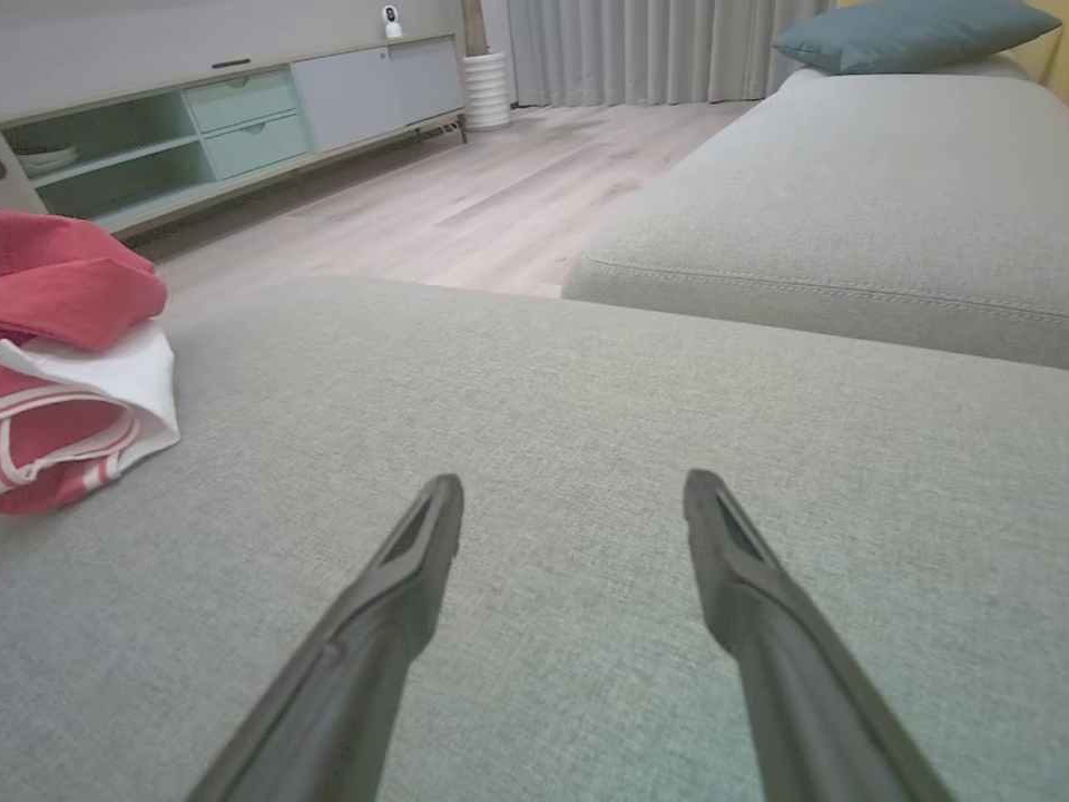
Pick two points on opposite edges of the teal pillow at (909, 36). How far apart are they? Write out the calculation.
Actual size ≈ 61.2 cm
Endpoints: (776, 39), (1047, 34)
Size in pixels = √((1047 - 776)² + (39 - 34)²) = 271 px
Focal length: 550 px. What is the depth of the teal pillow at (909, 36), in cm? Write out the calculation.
Distance = focal length × actual size / size in pixels = 550 × 61.2 / 271 = 124.2 cm
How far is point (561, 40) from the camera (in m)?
3.41
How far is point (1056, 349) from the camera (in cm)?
38.4
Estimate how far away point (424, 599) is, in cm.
8.5
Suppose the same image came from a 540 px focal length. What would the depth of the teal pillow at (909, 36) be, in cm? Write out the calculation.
Distance = focal length × actual size / size in pixels = 540 × 61.2 / 271 = 121.9 cm
